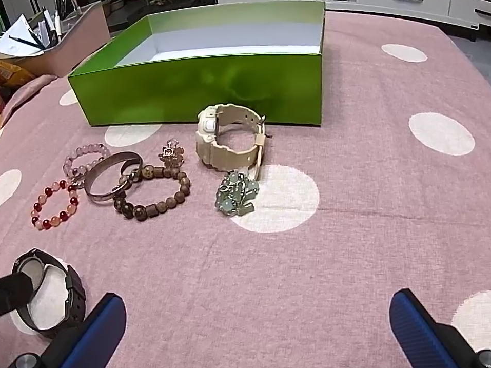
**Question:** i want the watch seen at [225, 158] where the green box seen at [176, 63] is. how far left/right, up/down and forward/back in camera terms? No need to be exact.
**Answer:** 5 centimeters left / 9 centimeters up / 1 centimeter forward

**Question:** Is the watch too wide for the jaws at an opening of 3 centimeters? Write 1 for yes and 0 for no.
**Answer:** 1

